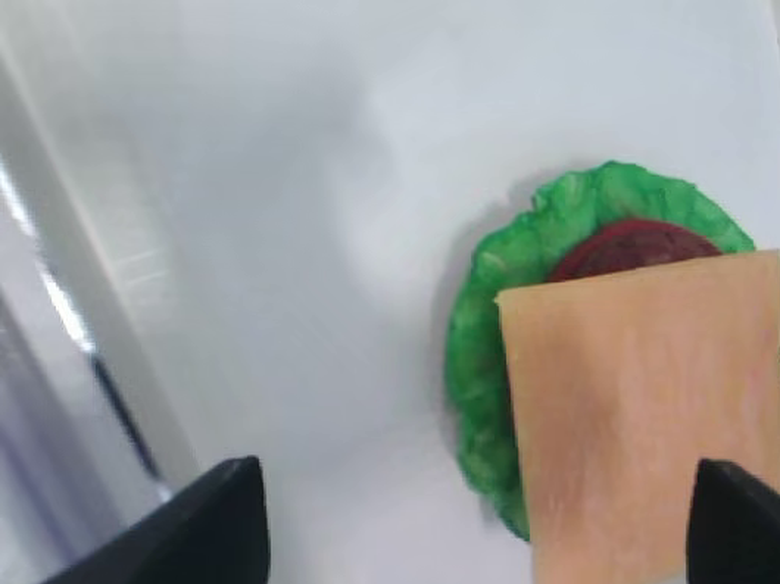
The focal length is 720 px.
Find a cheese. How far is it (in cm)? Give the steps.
Location: (649, 425)
Opposite edges: (637, 269), (677, 575)
Apparent span = sqrt((677 - 637)^2 + (575 - 269)^2) = 309 px
Actual span ≈ 8.4 cm
Distance = focal length * actual span / apparent span = 720 * 8.4 / 309 = 19.6 cm
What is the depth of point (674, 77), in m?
0.232
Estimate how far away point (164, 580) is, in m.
0.084
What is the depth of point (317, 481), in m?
0.203
